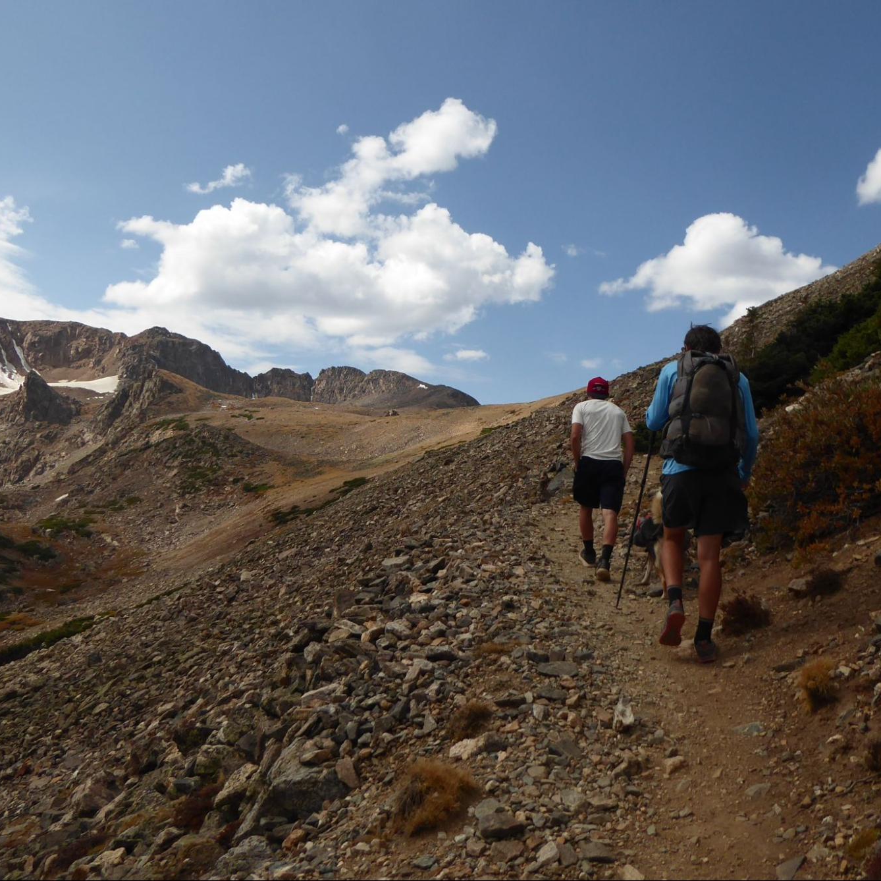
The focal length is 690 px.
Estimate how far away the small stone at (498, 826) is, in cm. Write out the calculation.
Edges: (478, 830), (524, 823)
Real span ~ 36.9 cm
Span in the image = sqrt((524 - 478)**2 + (830 - 823)**2) = 47 px
Depth = focal length * real span / span in the image = 690 * 36.9 / 47 = 541.7 cm
